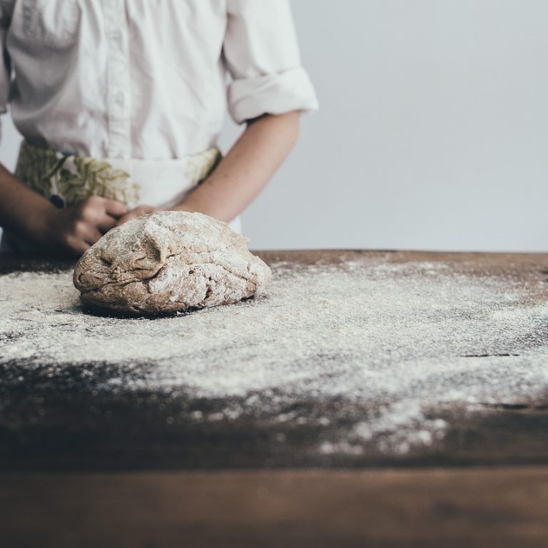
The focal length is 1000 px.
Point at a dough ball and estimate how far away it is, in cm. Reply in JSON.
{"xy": [169, 265], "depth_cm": 121.3}
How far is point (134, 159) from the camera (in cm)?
163.4
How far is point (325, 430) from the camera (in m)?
0.938
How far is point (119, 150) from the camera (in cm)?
163.2
